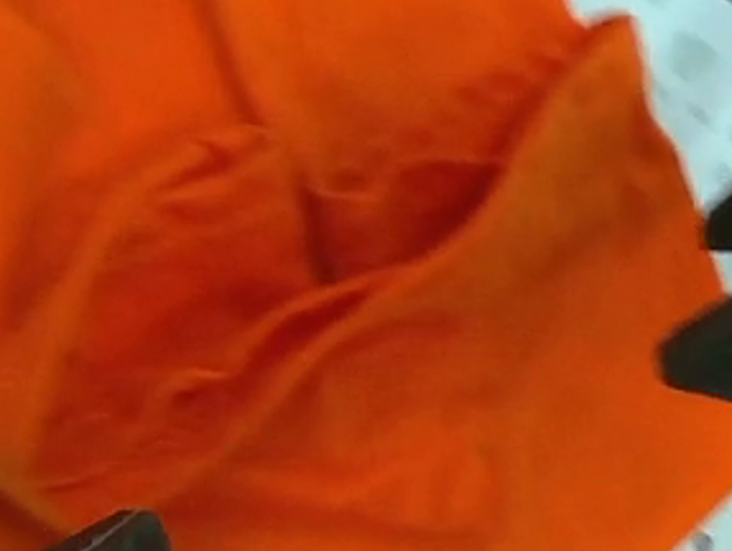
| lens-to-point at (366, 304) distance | 0.223 m |
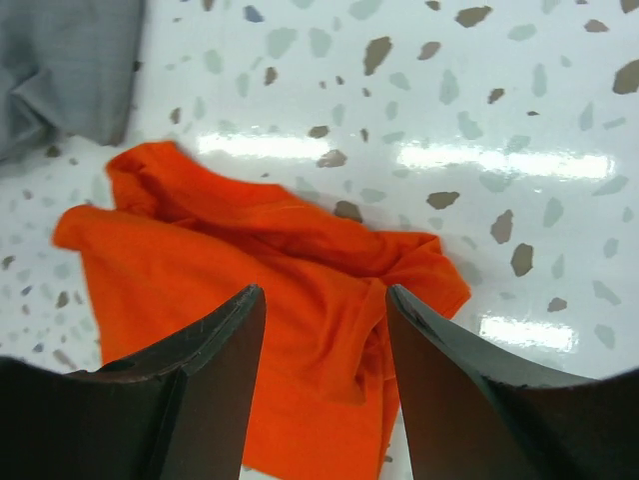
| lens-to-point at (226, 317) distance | 0.107 m |
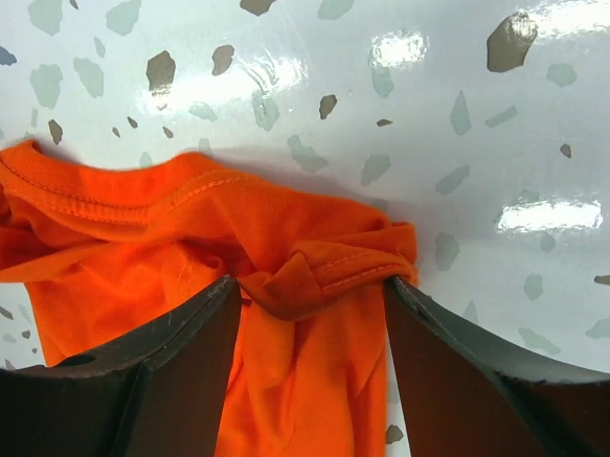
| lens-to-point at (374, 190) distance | 0.170 m |
